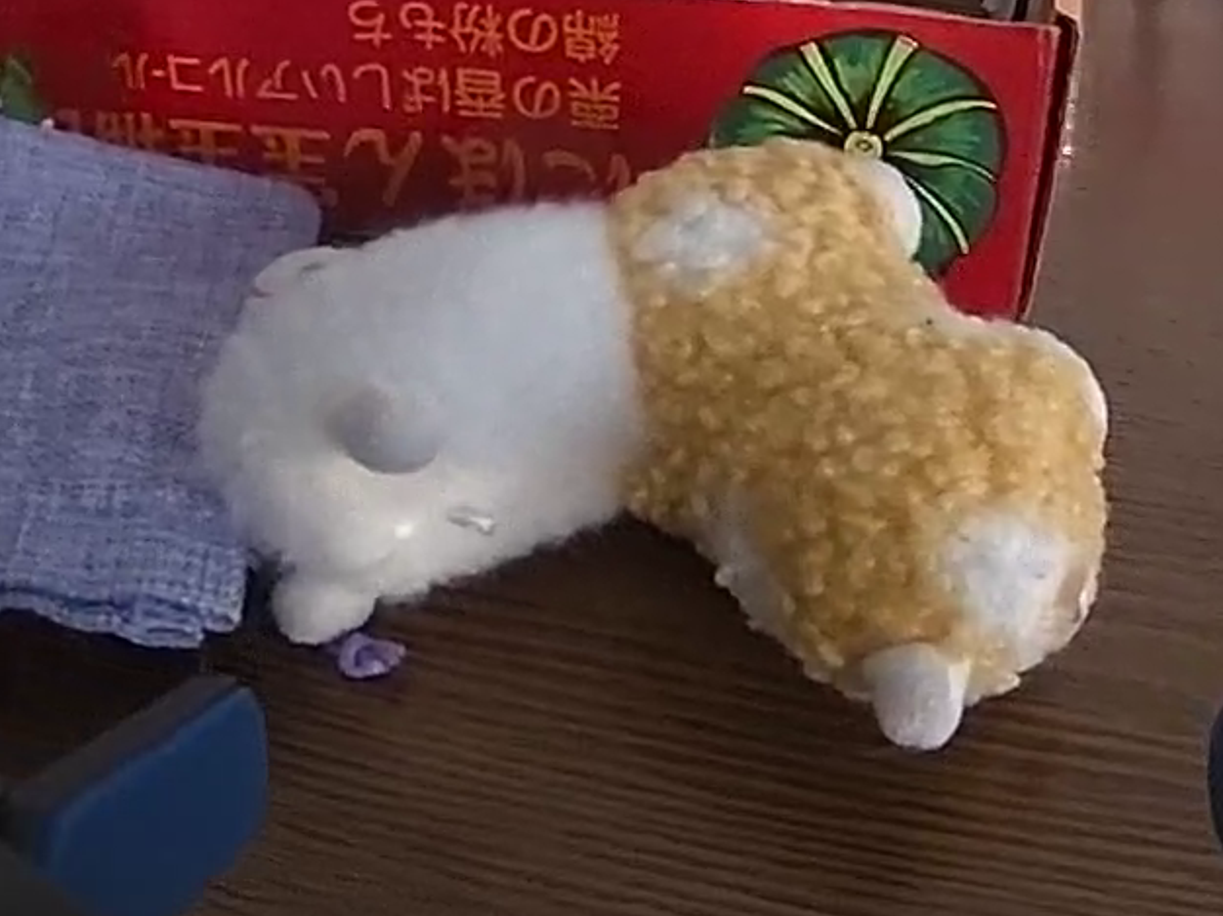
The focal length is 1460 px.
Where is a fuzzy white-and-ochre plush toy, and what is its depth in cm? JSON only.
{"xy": [733, 356], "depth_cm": 20.4}
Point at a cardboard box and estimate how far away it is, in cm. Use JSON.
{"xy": [419, 2], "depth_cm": 28.6}
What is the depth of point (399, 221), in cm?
31.7
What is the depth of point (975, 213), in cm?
29.0
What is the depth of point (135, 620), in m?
0.19
